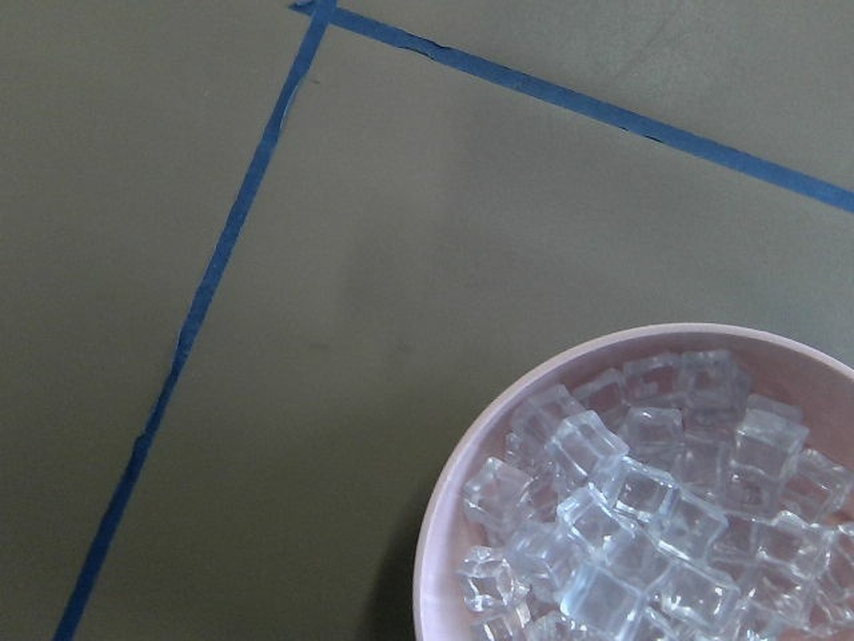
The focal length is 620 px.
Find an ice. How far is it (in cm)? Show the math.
Position in the image: (490, 581)
Edge pixels: (463, 597), (509, 565)
Apparent size = √((509 - 463)² + (597 - 565)²) = 56 px
True size ≈ 2.5 cm
Distance = focal length × true size / apparent size = 620 × 2.5 / 56 = 27.7 cm
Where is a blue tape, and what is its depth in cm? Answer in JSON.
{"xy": [727, 156], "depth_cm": 31.9}
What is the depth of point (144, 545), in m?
0.338
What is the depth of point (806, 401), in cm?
25.5
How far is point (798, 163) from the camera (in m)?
0.316
